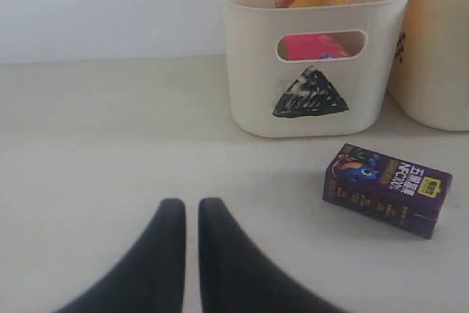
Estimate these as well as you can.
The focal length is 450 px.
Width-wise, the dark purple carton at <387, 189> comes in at 5.6 centimetres.
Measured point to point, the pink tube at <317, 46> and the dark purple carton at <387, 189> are 16.3 centimetres apart.
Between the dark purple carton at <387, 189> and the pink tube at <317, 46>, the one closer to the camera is the dark purple carton.
